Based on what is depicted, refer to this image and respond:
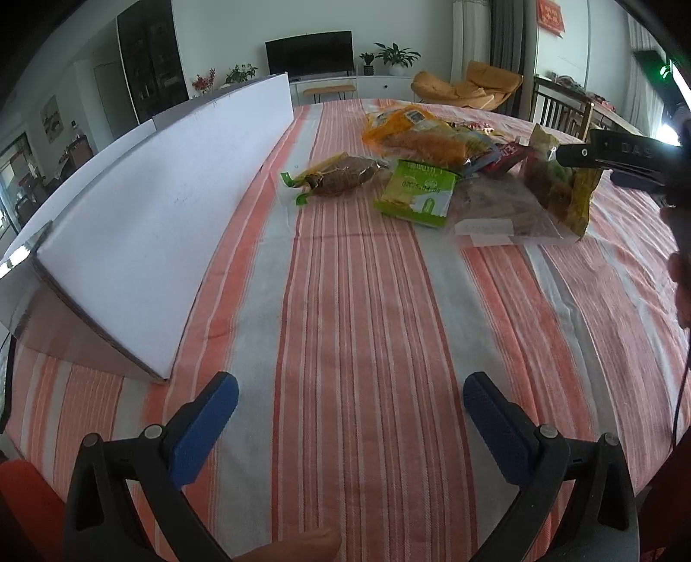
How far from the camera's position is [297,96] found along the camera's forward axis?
199.3 cm

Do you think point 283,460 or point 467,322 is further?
point 467,322

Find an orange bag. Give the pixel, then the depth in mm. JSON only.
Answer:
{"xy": [426, 141], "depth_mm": 229}

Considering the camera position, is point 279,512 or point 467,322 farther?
point 467,322

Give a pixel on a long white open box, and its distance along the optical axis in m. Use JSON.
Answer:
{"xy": [164, 194], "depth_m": 0.112}

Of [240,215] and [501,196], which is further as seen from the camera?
[240,215]

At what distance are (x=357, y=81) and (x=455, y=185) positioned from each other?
2.59m

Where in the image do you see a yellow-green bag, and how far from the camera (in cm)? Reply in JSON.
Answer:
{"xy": [561, 185], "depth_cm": 15.1}

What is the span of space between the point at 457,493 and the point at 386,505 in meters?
0.03

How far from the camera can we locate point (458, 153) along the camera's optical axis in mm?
194

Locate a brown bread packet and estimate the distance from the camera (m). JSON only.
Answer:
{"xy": [345, 174], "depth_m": 0.197}

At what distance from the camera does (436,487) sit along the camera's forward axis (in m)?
0.08

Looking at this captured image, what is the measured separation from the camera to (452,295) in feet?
0.45

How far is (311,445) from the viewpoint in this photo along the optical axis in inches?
3.80

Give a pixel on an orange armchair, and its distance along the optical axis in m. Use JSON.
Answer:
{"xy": [470, 87], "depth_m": 1.283}

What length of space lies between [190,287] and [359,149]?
239mm

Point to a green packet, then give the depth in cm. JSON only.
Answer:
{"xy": [416, 192], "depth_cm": 18.3}

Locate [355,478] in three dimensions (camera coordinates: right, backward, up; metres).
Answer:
(0.002, -0.087, -0.070)

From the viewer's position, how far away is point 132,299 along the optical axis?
0.302 feet

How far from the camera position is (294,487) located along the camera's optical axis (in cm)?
8.5

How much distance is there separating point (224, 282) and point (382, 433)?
0.13m

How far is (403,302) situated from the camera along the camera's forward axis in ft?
0.45

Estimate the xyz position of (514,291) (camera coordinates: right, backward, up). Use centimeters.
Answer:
(9.8, -13.7, 0.4)
